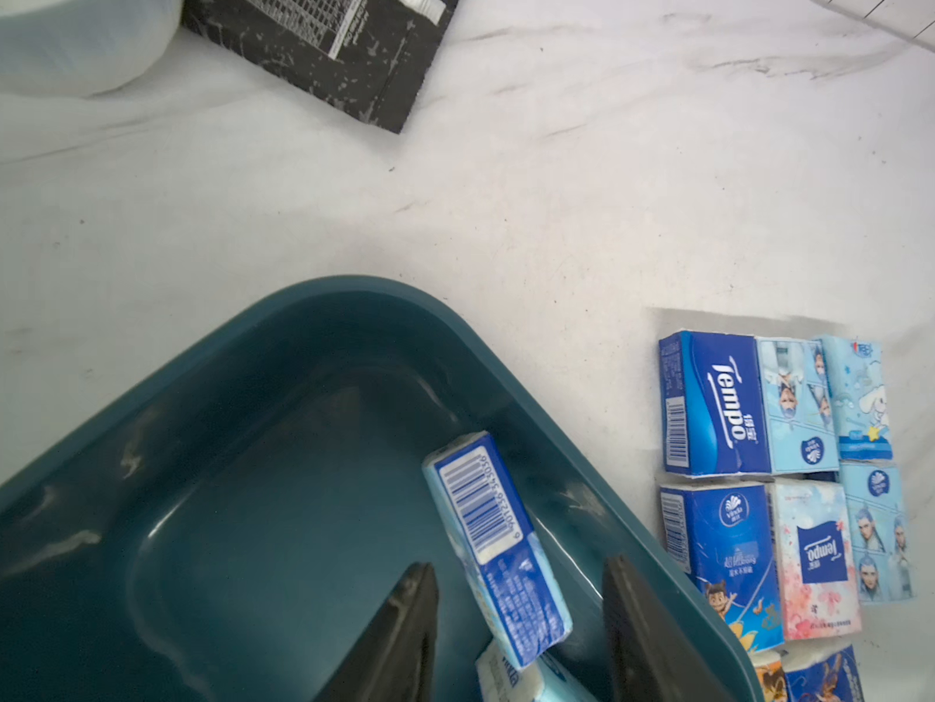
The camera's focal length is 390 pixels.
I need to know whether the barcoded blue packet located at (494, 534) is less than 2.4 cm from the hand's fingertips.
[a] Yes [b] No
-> b
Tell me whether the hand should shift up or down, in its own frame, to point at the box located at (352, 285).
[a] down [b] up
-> b
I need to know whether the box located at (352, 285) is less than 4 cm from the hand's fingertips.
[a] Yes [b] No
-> b
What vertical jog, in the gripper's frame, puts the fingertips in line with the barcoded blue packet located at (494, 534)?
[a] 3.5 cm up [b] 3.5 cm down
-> b
